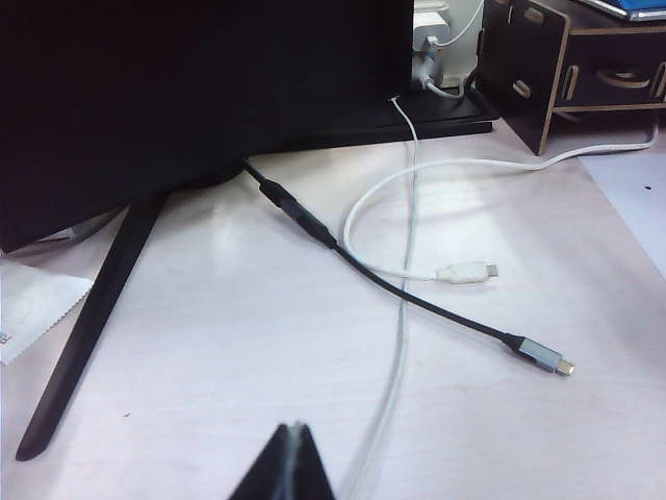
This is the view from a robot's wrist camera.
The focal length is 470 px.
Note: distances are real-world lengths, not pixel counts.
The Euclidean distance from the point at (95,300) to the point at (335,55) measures 252 millimeters.
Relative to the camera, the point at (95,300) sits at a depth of 303 millimeters.
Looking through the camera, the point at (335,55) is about 376 millimeters away.
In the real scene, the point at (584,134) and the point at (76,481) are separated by 497 millimeters, point to point.
